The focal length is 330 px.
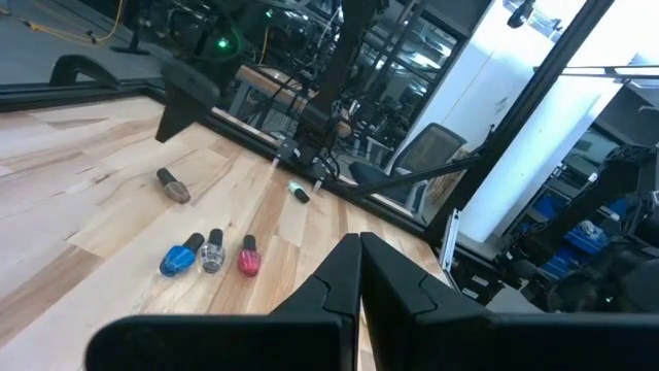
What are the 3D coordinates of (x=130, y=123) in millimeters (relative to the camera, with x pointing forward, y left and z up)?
(552, 336, 109)

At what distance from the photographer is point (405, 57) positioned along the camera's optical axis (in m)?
3.740

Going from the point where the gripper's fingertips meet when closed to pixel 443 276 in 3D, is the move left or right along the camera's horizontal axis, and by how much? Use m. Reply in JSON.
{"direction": "right", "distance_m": 0.216}

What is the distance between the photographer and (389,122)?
2.839 metres

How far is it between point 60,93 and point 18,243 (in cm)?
33.2

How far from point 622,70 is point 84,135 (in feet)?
13.733

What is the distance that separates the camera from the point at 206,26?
37.1cm

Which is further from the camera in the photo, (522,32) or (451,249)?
(522,32)

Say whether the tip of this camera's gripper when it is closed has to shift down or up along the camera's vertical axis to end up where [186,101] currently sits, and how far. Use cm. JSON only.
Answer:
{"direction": "up", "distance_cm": 11.7}

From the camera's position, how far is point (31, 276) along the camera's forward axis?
24.8cm

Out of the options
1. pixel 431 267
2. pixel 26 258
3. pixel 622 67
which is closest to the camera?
pixel 26 258

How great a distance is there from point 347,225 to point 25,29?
13.644ft

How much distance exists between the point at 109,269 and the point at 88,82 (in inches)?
17.71

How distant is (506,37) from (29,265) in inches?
168.60

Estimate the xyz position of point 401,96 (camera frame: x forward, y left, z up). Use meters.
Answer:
(3.841, -0.798, 1.064)

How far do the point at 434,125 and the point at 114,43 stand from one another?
12.468 feet

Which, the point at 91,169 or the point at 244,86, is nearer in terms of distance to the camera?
the point at 91,169

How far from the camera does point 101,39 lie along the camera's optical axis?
3784 mm

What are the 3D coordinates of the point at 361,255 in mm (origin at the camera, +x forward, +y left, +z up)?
(88, -8, -17)

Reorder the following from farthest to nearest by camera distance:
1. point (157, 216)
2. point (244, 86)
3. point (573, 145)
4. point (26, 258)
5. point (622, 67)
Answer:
point (573, 145)
point (622, 67)
point (244, 86)
point (157, 216)
point (26, 258)

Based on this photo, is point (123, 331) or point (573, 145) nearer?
point (123, 331)

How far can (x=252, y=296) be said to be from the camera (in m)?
0.348

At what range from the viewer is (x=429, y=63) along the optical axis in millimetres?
3724

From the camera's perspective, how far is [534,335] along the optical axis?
0.035 meters

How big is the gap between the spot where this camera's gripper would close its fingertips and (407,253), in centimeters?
60.3

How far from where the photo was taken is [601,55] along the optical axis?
3.196 m

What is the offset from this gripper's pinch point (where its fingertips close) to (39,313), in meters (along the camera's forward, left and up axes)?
(0.120, 0.213, -0.068)
